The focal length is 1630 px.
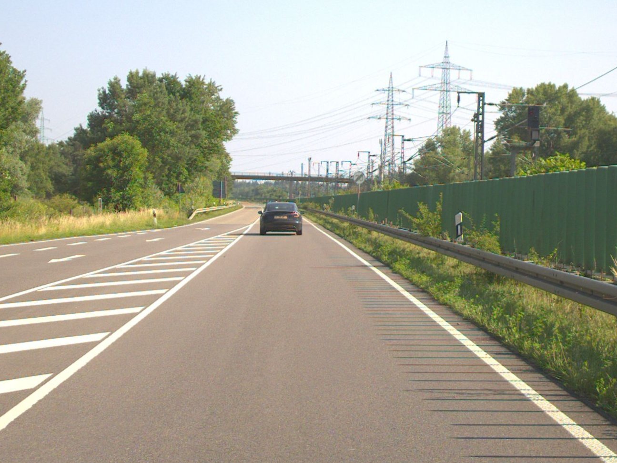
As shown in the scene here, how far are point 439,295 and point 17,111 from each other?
138 ft

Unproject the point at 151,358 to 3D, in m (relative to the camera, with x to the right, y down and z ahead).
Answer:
(-1.49, 1.19, 15.50)

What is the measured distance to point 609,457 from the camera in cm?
980

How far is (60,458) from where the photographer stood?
9552mm

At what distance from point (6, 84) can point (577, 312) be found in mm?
46630

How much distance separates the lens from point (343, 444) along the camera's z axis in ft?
33.9

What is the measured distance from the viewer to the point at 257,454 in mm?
9741

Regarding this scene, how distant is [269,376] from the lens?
1398 cm

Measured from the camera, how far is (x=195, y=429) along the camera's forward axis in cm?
1087

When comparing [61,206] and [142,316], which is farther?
[61,206]

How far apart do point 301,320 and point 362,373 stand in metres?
6.11

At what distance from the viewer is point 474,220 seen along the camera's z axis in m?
31.4

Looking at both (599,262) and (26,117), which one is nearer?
(599,262)

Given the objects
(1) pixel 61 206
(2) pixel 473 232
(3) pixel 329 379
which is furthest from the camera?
(1) pixel 61 206

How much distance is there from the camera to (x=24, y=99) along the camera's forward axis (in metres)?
65.0

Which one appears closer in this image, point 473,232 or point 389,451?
point 389,451

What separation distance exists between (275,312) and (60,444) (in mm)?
11711

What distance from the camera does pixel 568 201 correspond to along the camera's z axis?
21787 mm

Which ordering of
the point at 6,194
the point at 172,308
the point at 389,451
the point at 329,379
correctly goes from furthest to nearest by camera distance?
the point at 6,194 → the point at 172,308 → the point at 329,379 → the point at 389,451

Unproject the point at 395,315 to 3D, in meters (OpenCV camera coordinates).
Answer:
(1.13, 1.08, 21.07)

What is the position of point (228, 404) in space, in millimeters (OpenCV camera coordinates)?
(-591, 1267, 12081)

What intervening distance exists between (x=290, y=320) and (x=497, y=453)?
10441 mm

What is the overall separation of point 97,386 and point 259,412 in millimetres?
1966
